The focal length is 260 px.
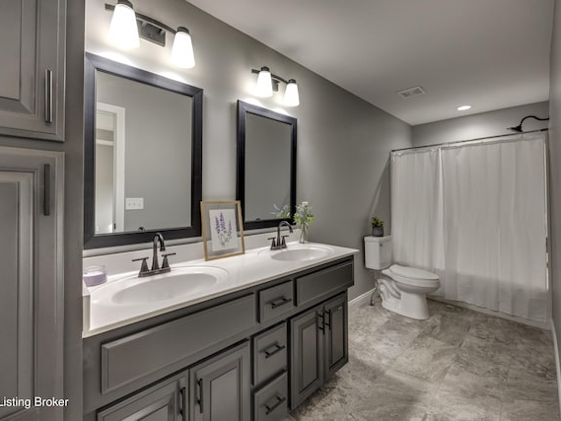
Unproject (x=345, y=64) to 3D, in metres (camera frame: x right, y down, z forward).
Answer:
(0.57, -1.28, 2.27)

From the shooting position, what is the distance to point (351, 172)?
290 cm

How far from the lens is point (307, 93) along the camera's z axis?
236 cm

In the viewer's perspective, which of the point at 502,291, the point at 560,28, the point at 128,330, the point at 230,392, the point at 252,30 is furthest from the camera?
the point at 502,291

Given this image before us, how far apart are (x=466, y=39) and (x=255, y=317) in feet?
7.91

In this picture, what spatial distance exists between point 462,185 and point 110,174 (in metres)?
3.31

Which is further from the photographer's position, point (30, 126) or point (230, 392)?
point (230, 392)

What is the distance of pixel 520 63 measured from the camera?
225cm

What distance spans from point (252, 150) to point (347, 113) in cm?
147

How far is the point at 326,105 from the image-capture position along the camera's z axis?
8.43ft

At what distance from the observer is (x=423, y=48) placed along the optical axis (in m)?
2.03

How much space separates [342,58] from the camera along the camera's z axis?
2.18 m

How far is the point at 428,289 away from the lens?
2.66m

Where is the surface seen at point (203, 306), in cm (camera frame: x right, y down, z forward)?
(-31, 39, 102)

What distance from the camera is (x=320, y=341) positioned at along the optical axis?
1.62m

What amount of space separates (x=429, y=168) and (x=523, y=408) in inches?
91.3

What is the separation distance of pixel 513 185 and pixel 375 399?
96.0 inches

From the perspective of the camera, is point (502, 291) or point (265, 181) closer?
point (265, 181)

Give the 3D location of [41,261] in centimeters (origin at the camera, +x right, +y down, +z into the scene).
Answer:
(-60, 13, 63)

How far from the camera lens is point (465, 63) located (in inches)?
88.2

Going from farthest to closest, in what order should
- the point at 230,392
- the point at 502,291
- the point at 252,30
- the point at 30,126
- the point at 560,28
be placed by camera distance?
the point at 502,291 → the point at 252,30 → the point at 560,28 → the point at 230,392 → the point at 30,126

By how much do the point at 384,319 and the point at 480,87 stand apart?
2600mm

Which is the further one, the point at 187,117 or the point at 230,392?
the point at 187,117
